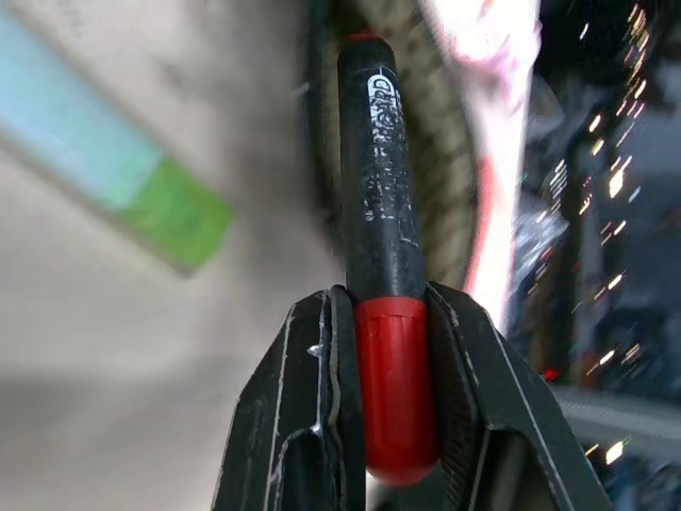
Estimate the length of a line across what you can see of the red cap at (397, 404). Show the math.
True size ~ 3.4 cm
Endpoints: (389, 297), (404, 485)
Size in pixels = sqrt((404 - 389)**2 + (485 - 297)**2) = 189 px
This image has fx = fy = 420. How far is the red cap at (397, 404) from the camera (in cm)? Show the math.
Distance from the camera = focal length * true size / size in pixels = 420 * 3.4 / 189 = 7.6 cm
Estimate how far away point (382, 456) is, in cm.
7.2
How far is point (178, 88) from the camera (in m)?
0.156
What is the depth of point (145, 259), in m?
0.143
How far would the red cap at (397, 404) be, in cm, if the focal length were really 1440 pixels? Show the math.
Distance from the camera = focal length * true size / size in pixels = 1440 * 3.4 / 189 = 25.9 cm
